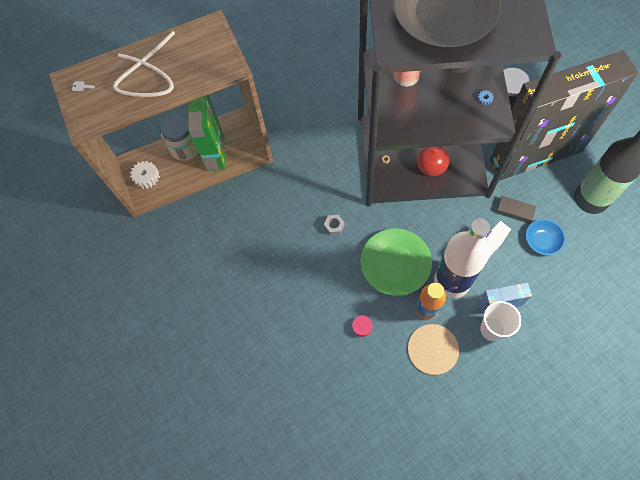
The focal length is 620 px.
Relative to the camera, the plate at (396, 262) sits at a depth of 1.3 m.
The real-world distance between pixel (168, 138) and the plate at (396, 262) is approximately 0.6 m.
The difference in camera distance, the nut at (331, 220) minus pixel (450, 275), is 0.2 m.
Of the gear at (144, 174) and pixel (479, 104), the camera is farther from the gear at (144, 174).
